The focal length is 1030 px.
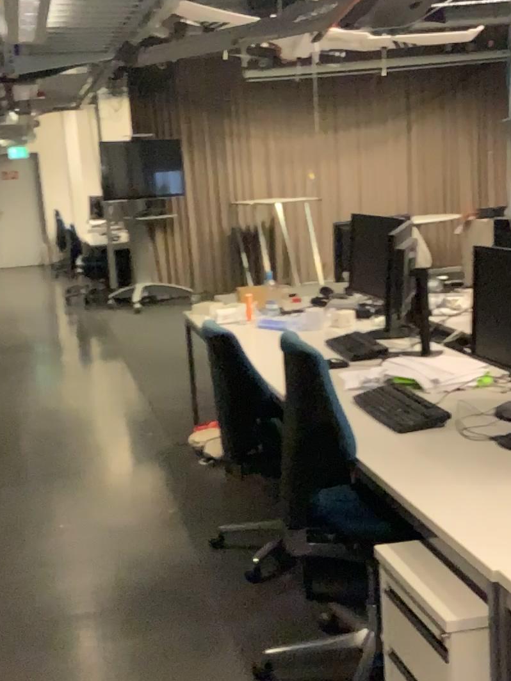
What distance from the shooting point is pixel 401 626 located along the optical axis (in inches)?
92.0

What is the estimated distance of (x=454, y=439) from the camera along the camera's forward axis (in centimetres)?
290

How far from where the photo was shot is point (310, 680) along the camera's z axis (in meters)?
2.96

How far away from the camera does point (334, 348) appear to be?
427cm

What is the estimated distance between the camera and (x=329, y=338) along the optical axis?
4500mm

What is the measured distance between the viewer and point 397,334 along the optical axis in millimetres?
4553

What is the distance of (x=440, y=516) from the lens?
2305mm

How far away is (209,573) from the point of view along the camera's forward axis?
12.8 ft
